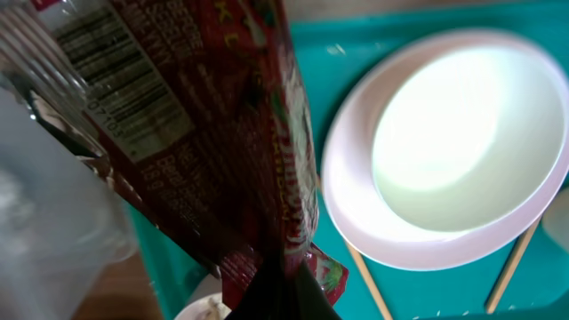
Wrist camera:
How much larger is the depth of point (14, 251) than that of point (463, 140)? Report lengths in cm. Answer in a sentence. Point (14, 251) is farther by 3.4 cm.
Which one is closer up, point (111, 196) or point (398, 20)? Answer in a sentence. Point (398, 20) is closer to the camera.
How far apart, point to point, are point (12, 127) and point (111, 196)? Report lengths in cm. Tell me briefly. Roughly 8.5 cm in a straight line.
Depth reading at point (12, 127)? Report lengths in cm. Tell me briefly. Around 21.6 cm.
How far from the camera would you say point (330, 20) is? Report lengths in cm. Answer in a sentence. The camera is 19.9 cm from point (330, 20).
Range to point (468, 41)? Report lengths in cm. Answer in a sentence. Its depth is about 19.0 cm.
